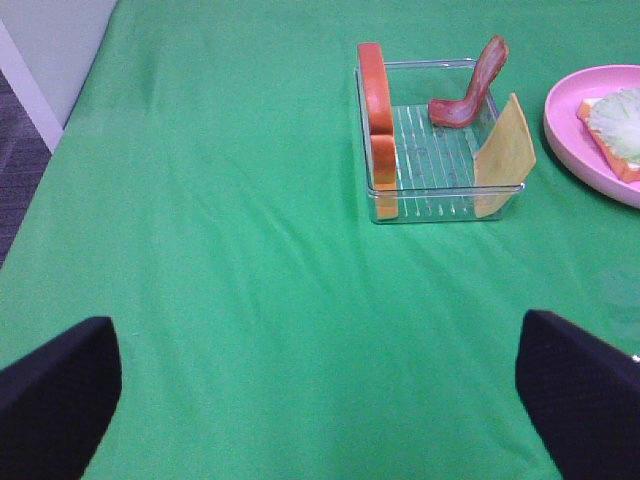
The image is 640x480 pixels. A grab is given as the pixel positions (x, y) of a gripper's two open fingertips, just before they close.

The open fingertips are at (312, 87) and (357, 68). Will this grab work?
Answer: No

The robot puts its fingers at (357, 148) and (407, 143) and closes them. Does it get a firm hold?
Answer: Yes

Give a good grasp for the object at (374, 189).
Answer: [[353, 132], [403, 111]]

